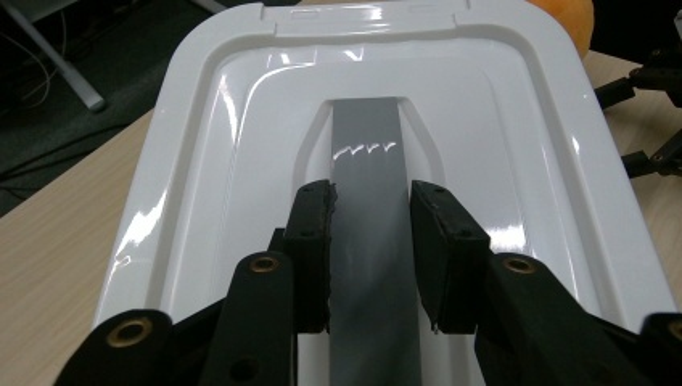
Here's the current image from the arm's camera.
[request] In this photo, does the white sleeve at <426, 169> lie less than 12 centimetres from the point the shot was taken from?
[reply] not in this picture
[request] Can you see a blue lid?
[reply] nope
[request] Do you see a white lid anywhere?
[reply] yep
